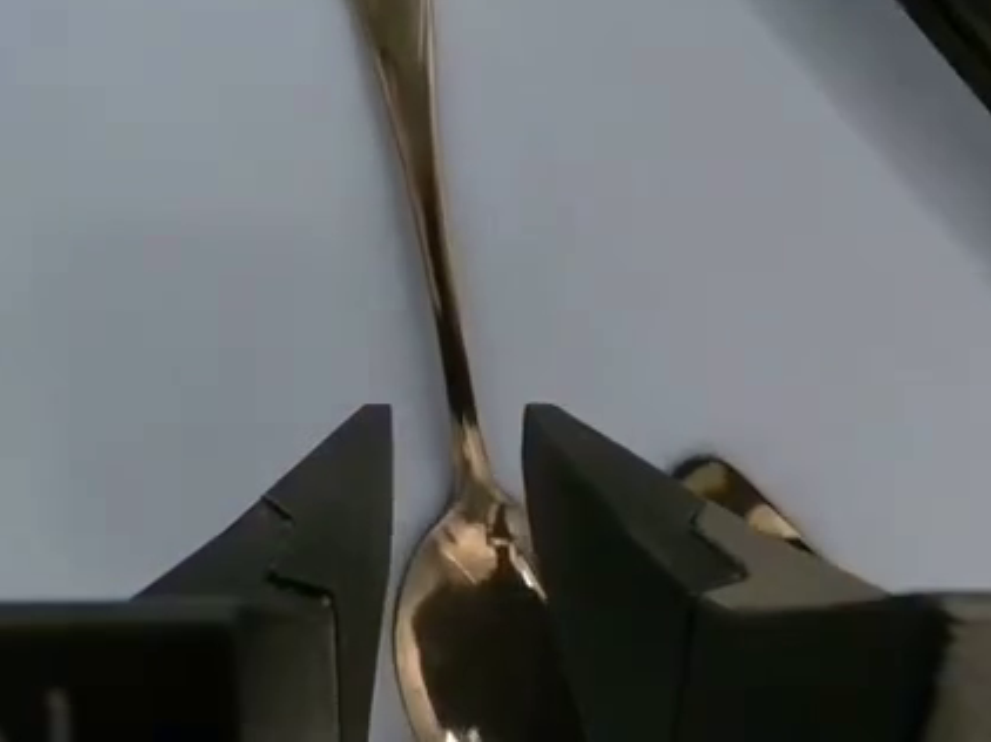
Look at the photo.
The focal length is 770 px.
[INFO] fingertip distance (the dark spoon at column 433, row 250) (cm): 5
